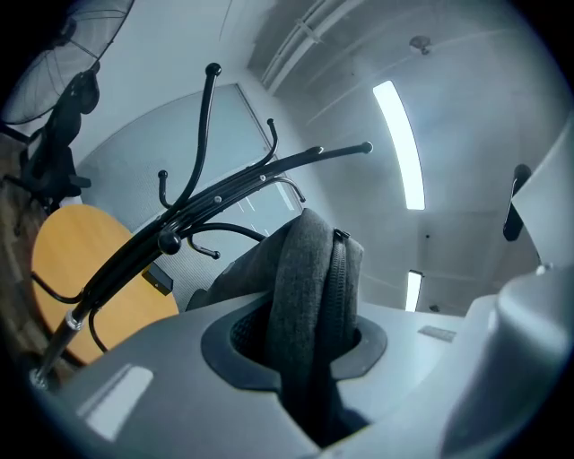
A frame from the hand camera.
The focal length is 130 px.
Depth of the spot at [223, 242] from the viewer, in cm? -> 128.0 centimeters or so.
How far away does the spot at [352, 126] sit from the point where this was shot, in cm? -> The camera is 149.3 centimeters from the spot at [352, 126].
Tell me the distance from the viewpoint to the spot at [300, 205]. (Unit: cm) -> Its depth is about 171.5 centimeters.
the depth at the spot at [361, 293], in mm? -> The spot at [361, 293] sits about 2859 millimeters away.
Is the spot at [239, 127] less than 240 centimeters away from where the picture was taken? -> Yes
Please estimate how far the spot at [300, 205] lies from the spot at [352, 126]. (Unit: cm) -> The distance is about 133.1 centimeters.
